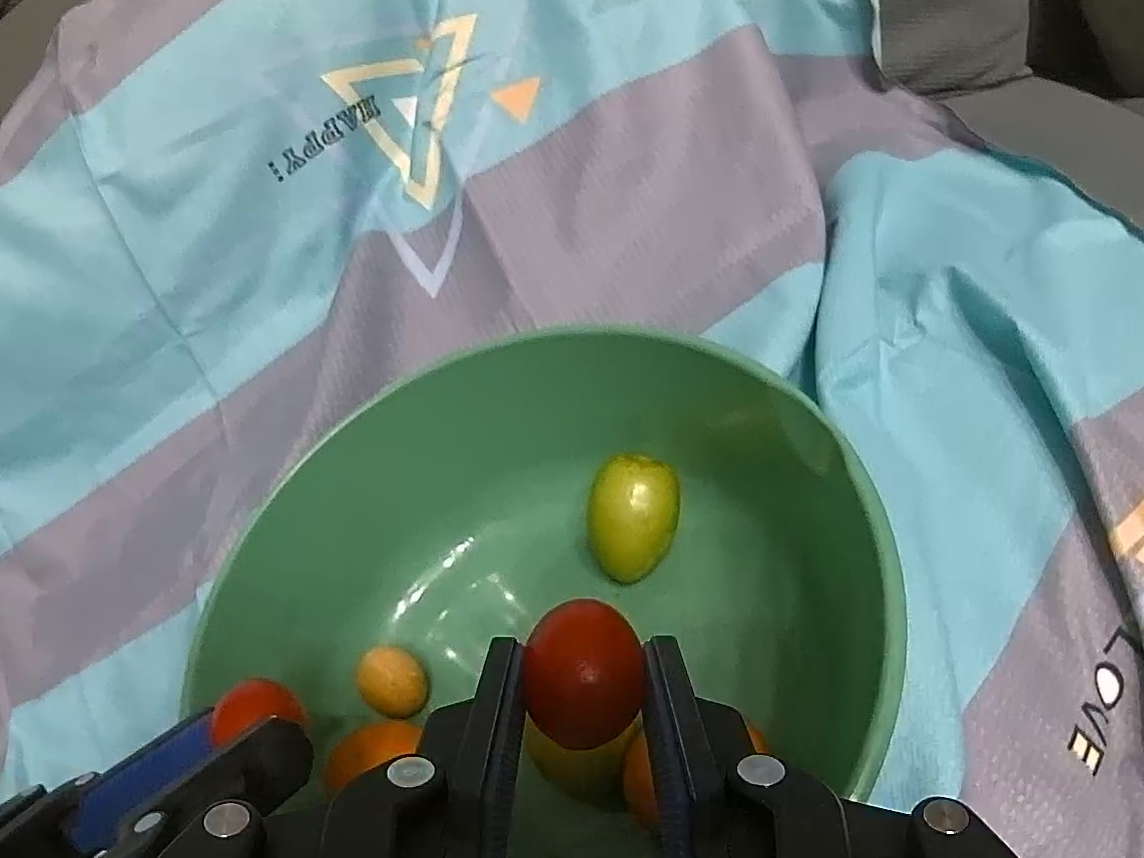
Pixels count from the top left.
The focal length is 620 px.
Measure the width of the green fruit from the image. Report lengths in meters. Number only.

0.032

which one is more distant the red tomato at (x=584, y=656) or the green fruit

green fruit

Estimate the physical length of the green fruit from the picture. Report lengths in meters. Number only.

0.046

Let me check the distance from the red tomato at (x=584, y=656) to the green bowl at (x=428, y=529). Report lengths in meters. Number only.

0.144

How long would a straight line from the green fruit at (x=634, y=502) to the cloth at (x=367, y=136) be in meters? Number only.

0.321

